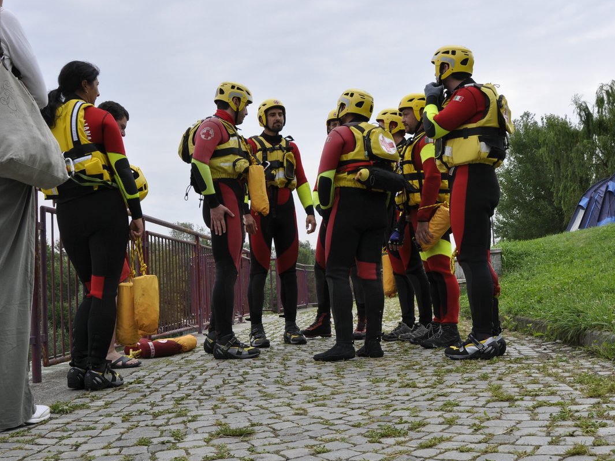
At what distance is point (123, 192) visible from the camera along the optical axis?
4617mm

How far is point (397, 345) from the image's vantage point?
6.99 metres

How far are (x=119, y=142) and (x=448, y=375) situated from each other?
2.84 meters

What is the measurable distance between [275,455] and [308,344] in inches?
184

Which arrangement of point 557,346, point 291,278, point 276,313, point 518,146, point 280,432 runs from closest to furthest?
point 280,432 → point 557,346 → point 291,278 → point 276,313 → point 518,146

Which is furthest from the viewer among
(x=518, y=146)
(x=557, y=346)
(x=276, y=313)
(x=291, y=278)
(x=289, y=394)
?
(x=518, y=146)

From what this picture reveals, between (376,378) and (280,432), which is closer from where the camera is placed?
(280,432)

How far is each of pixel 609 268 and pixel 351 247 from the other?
481cm

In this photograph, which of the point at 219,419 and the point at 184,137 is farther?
the point at 184,137

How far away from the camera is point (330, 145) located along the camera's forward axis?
5.79 m

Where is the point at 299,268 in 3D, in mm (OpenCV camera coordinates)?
(-228, 1130, 19202)

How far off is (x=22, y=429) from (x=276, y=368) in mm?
2323

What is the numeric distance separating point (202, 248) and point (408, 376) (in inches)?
233

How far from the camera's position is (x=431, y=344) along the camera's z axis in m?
6.38

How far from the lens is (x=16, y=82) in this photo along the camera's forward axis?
348cm

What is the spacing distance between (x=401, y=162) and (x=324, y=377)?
2998mm

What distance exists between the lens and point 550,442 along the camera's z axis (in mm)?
2674

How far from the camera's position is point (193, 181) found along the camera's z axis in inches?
245

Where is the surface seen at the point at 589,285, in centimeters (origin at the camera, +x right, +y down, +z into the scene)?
(340, 67, 759)

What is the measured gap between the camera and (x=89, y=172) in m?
4.41

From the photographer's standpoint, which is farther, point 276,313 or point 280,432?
point 276,313

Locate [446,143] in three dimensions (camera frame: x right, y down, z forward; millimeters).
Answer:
(1194, -742, 5494)

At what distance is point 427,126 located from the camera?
5.51 metres
